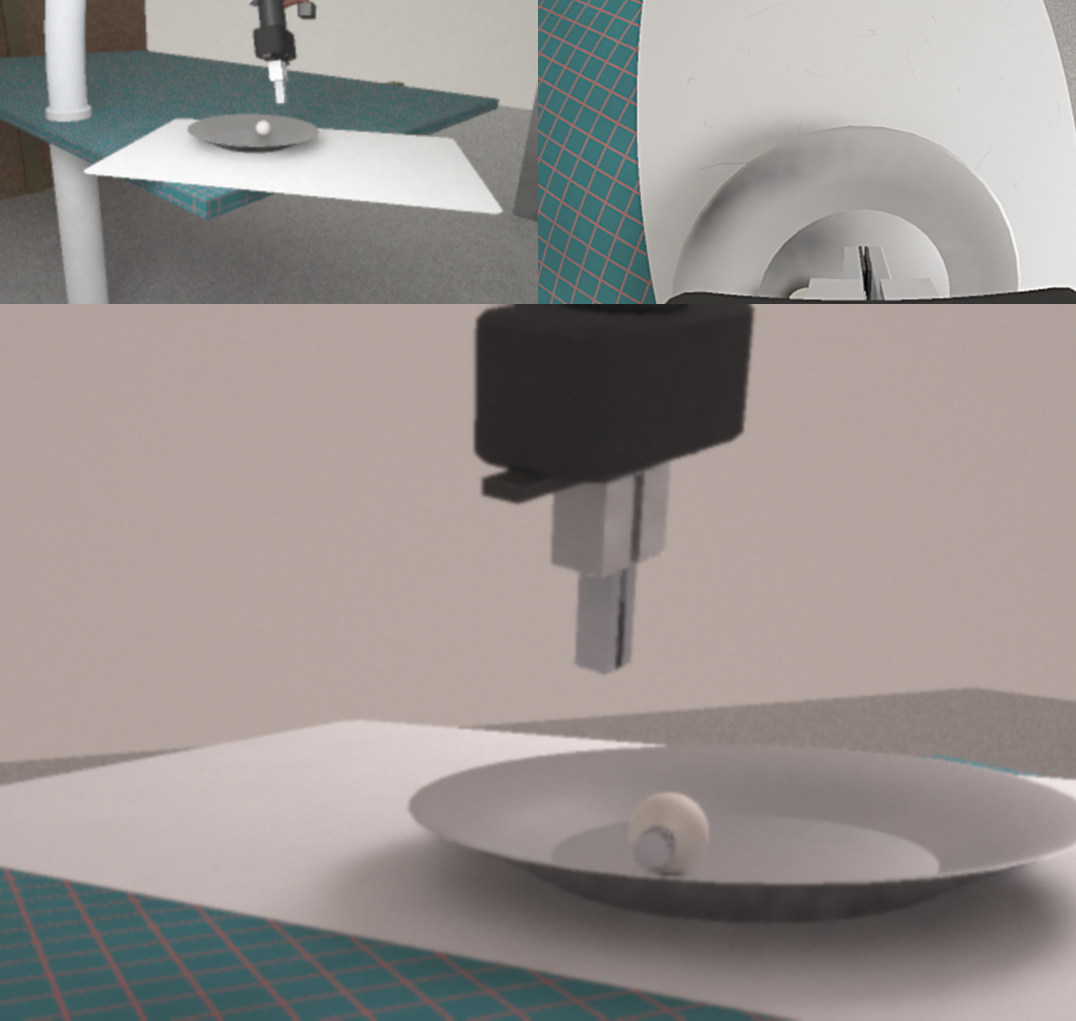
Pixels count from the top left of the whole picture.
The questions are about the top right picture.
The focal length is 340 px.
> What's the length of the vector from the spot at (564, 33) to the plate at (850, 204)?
Around 9.8 inches.
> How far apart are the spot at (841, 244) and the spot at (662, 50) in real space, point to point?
Around 7.0 inches.
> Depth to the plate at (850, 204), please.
Around 8.3 inches.
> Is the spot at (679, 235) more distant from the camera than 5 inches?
Yes.
